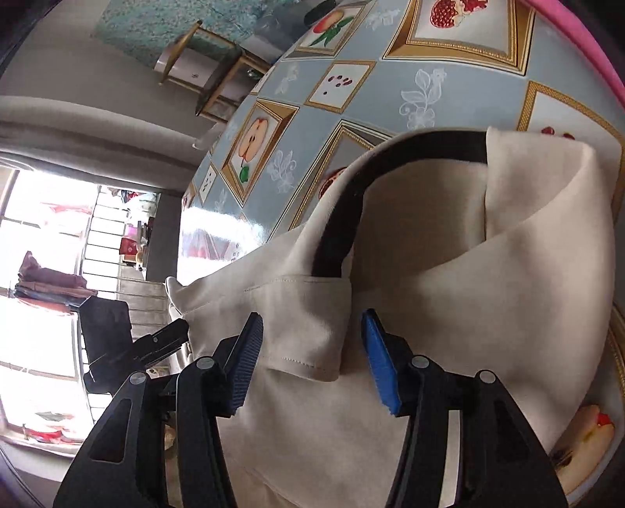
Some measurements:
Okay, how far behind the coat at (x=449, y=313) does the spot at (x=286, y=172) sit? About 5.2 inches.
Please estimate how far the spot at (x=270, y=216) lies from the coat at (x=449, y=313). Looks like 7.2 inches.
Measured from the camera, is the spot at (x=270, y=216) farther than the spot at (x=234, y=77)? no
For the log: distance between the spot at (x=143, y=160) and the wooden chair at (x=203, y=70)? About 28.4 inches apart.
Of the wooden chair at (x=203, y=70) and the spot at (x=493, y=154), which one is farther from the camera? That's the wooden chair at (x=203, y=70).
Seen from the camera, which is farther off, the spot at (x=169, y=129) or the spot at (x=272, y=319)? The spot at (x=169, y=129), I'd say.
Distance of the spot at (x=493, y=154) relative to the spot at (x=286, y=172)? Just about 7.2 inches.
